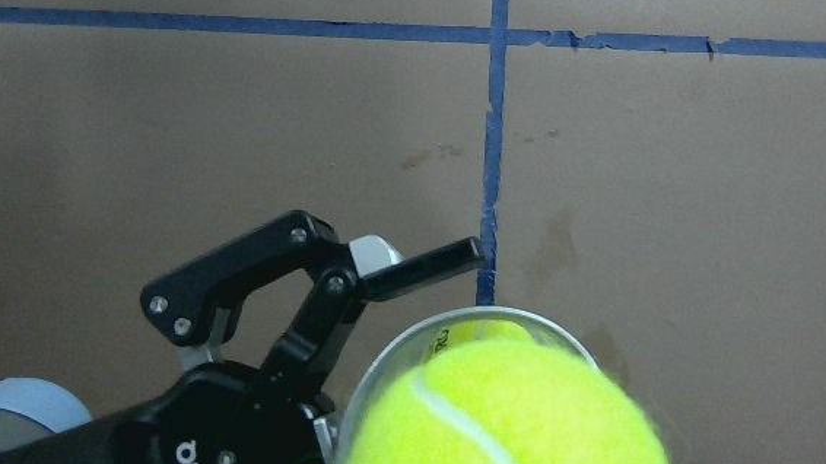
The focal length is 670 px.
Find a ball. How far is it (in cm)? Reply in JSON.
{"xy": [504, 444], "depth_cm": 12.7}
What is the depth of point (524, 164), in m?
0.40
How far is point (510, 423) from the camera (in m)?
0.13
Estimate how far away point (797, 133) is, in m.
0.40
